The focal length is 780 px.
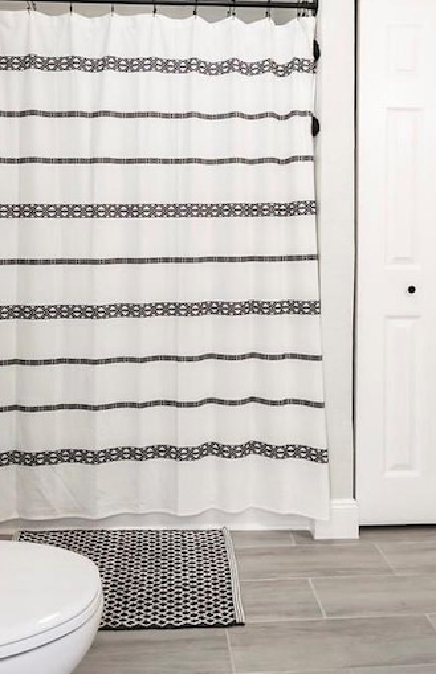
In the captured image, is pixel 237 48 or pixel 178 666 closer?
pixel 178 666

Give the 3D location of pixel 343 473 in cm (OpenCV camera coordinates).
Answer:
(47, 51, 295)

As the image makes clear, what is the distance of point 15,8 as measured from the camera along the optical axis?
3712mm

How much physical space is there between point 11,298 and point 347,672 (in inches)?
64.2

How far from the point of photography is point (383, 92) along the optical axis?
9.21 ft

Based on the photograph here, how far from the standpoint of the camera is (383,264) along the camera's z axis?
2.89 m

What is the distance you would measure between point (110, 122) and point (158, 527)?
1521 mm

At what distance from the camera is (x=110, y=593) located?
2.48 m

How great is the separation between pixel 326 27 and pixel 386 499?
1.78 metres

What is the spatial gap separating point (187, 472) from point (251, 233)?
0.91 meters

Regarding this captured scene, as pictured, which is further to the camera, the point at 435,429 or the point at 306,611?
the point at 435,429

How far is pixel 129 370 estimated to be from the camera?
285cm

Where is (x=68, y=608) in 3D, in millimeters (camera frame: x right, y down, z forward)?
(-274, 495, 1447)

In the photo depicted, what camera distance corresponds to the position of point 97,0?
2657mm

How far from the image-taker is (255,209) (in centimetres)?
281

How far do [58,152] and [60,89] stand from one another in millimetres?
225

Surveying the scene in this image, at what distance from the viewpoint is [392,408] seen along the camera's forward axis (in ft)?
9.67

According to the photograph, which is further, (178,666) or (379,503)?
(379,503)

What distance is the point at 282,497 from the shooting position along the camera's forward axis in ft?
9.67

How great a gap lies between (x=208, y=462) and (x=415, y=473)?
0.80 meters

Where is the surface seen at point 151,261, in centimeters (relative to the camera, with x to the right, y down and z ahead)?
(-24, -28, 280)
